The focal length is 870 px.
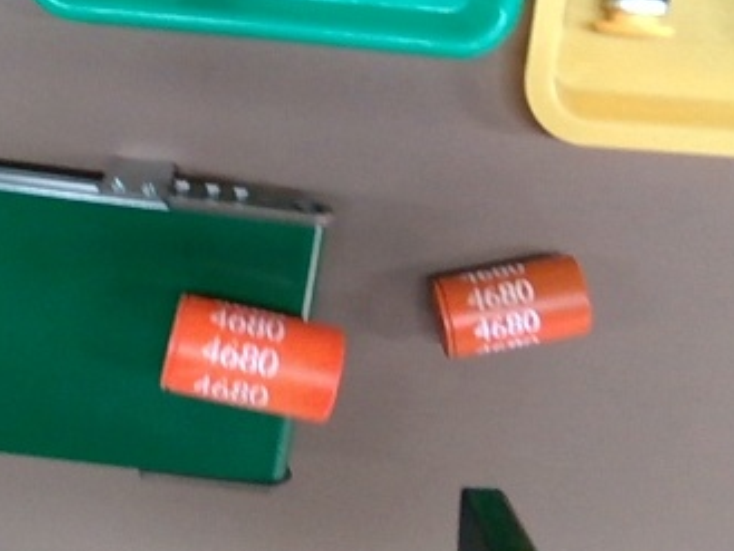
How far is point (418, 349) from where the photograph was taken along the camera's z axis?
0.535m

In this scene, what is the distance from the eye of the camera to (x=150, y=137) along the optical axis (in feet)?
1.526

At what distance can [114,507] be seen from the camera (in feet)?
1.826

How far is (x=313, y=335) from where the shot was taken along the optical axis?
42.8 centimetres

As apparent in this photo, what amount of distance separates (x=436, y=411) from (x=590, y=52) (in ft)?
0.765

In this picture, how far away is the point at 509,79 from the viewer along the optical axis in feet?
1.556

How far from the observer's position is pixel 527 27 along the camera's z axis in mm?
464

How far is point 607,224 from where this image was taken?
0.514 m

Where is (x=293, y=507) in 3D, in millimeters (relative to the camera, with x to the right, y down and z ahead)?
(-49, 148, 570)

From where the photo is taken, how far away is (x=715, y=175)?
50.9 centimetres

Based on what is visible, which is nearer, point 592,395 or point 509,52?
point 509,52

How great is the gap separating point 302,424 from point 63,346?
0.561 ft

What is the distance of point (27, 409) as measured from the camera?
0.443m

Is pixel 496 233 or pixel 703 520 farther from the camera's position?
pixel 703 520

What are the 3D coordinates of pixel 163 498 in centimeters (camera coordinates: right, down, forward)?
(-13.1, 14.3, 55.8)

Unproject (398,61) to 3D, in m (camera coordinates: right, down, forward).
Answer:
(0.017, -0.116, 0.464)

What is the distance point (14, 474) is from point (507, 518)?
477mm

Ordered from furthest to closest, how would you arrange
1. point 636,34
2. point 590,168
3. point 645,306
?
point 645,306 > point 590,168 > point 636,34

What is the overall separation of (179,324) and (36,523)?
0.766 ft

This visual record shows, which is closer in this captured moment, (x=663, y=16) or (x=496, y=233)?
(x=663, y=16)

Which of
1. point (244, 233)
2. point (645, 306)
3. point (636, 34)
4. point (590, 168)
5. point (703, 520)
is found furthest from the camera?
point (703, 520)

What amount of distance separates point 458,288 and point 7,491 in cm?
31.4

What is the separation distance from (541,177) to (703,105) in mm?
94
